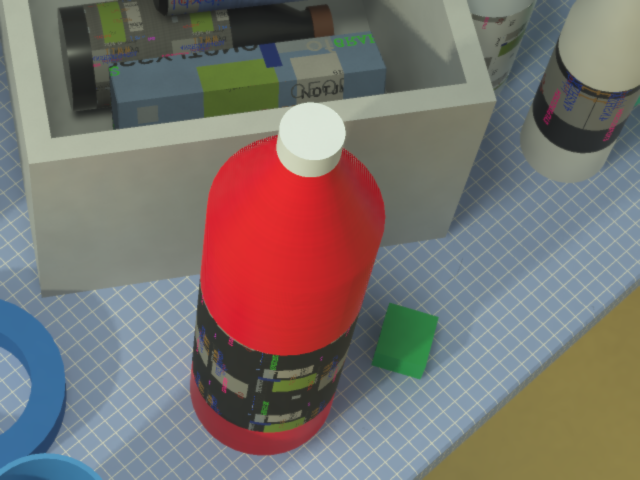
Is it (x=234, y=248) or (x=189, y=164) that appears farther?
(x=189, y=164)

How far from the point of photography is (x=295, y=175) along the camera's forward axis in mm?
786

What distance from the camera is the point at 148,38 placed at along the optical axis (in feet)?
3.536

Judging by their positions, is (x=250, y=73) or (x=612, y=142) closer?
(x=250, y=73)

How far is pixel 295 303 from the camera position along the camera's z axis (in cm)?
83.8

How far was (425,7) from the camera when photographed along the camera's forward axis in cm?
102.8

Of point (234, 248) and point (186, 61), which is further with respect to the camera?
point (186, 61)

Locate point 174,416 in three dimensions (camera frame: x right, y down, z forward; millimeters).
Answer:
(-88, 106, 1039)

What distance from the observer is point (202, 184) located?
97.7 cm

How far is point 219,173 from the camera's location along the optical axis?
0.849 meters

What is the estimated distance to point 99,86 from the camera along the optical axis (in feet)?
3.543

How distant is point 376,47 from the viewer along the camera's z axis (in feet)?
3.475

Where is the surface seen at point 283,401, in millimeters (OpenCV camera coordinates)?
(-20, 89, 956)

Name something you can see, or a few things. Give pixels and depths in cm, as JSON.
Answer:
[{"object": "bottle", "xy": [282, 282], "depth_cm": 82.4}]

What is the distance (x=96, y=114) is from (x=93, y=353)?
6.59 inches

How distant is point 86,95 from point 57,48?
7.6 centimetres

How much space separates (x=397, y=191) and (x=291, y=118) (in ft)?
0.876

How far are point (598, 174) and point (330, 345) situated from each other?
12.46 inches
